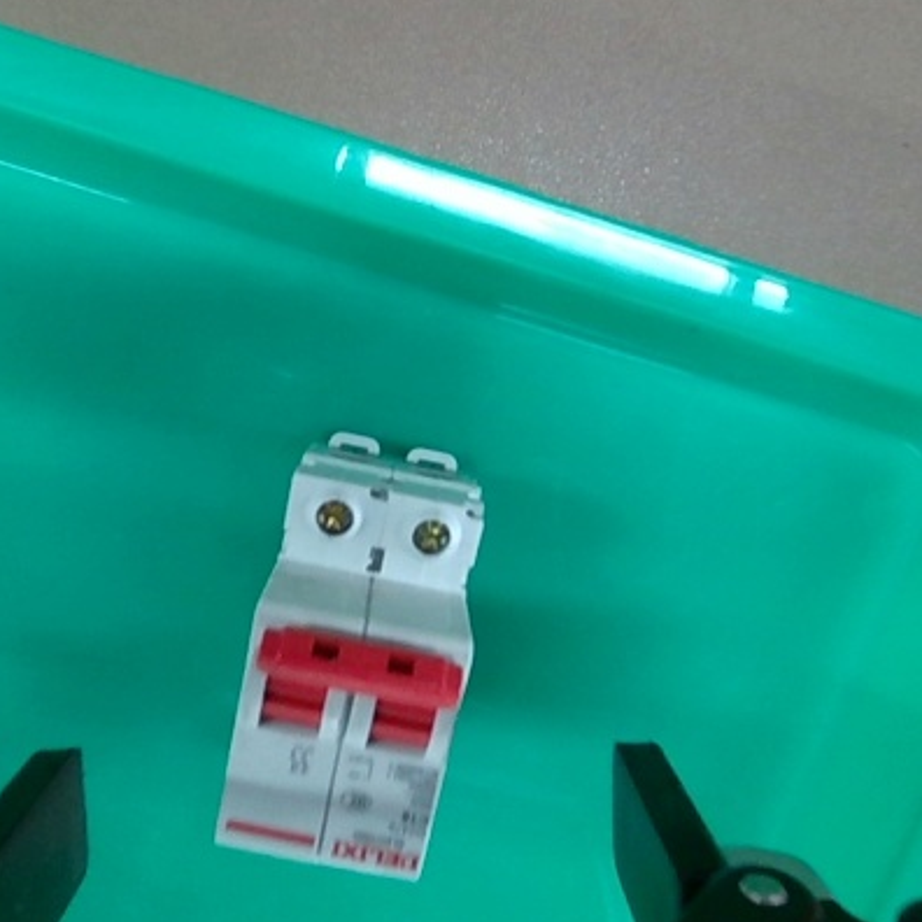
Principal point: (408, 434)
- Relative to the gripper's fingertips, what are the x, y and z of the breaker? Camera axes x forward, y right, z down; units metres.
= (-0.017, 0.003, -0.024)
